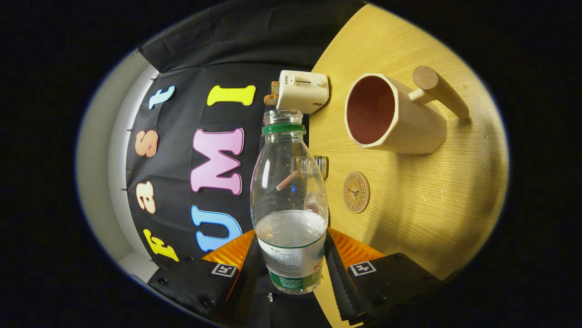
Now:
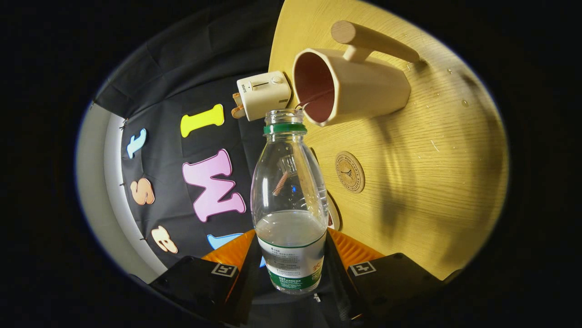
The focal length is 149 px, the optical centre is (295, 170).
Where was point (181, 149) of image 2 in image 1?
[201, 115]
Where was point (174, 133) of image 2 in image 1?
[200, 98]
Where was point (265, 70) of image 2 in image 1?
[308, 68]
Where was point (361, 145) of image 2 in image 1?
[377, 172]
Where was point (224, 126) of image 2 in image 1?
[250, 107]
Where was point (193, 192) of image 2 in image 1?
[196, 159]
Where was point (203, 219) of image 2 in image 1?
[195, 189]
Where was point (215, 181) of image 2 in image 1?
[222, 155]
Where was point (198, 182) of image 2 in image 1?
[204, 152]
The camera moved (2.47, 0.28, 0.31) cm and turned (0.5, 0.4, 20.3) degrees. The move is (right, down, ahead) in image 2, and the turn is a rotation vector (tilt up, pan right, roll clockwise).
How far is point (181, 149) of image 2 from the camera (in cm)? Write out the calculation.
In image 1: (201, 115)
Lens distortion: too large to triangulate
Depth by eye ≈ 63.2 cm
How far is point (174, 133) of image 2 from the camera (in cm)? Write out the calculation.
In image 1: (200, 98)
Lens distortion: too large to triangulate
Depth by eye ≈ 63.3 cm
